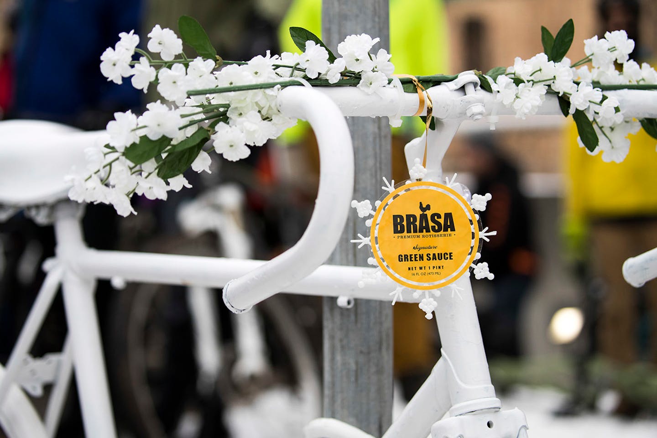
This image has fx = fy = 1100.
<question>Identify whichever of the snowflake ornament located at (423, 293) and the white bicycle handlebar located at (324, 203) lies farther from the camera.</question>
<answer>the snowflake ornament</answer>
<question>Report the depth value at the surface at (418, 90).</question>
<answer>94.4 centimeters</answer>
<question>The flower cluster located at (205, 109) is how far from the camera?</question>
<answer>93.3 centimeters</answer>
